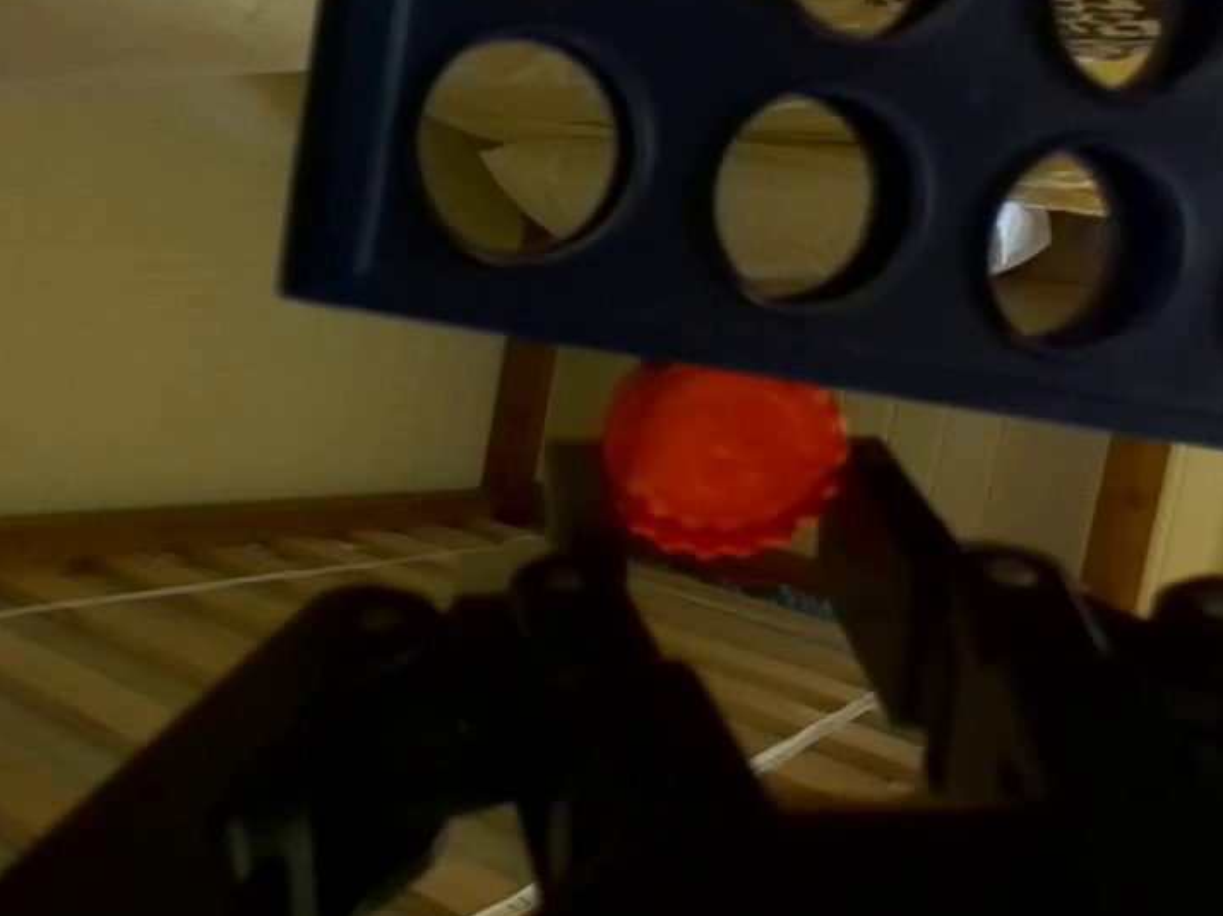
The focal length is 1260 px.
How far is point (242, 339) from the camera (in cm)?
170.3
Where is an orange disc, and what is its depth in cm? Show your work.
Pixel: (721, 440)
Edges: (604, 447), (837, 484)
Span in pixels = sqrt((837 - 604)^2 + (484 - 447)^2) = 236 px
True span: about 3.0 cm
Depth = focal length * true span / span in pixels = 1260 * 3.0 / 236 = 16.0 cm
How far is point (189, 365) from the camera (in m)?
1.633
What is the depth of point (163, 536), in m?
1.535
